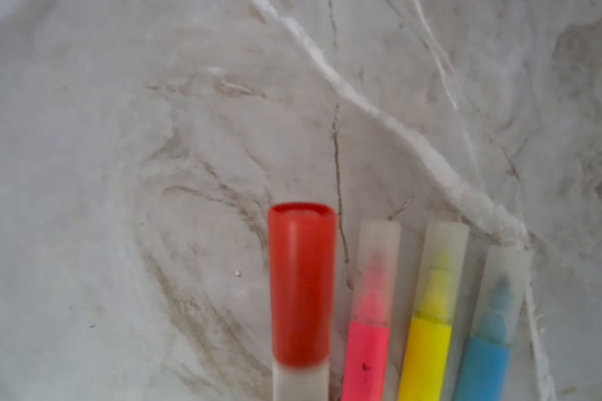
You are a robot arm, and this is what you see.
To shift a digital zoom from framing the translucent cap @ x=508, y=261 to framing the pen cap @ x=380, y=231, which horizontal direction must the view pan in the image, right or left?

left

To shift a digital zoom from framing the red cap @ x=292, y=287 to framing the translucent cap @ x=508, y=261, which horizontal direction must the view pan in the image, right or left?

right

